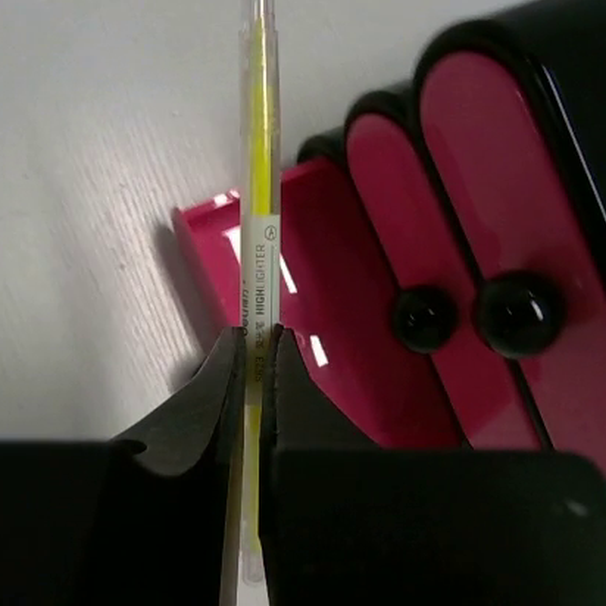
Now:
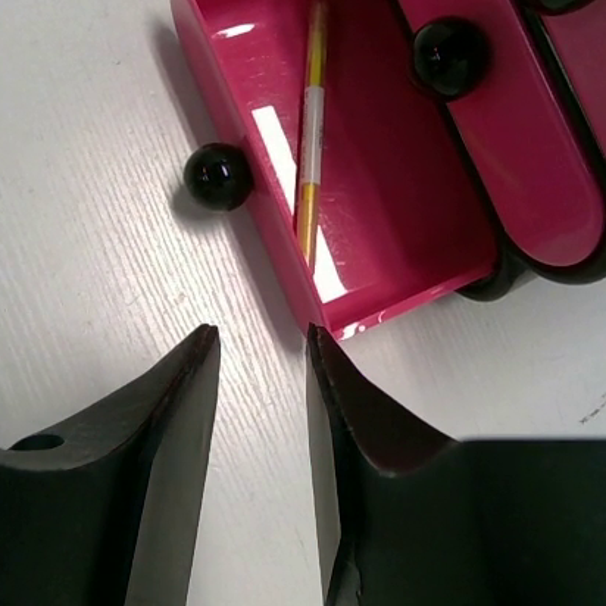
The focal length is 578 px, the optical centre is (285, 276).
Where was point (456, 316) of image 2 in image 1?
hidden
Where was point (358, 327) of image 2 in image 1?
hidden
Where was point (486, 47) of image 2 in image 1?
[452, 314]
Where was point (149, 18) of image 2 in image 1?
[149, 219]
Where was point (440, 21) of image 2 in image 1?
[415, 290]
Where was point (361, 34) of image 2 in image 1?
[341, 226]
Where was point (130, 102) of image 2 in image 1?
[135, 304]
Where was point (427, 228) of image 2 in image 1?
[397, 397]
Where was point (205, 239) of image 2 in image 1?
hidden
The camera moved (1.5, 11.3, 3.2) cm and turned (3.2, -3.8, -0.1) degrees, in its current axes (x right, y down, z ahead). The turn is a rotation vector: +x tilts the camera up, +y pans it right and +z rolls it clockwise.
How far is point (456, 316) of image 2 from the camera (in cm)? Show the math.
Same point in image 1: hidden, so can't triangulate
Depth ≈ 30.6 cm
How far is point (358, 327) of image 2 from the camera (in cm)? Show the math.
Same point in image 1: hidden, so can't triangulate
Depth ≈ 24.7 cm
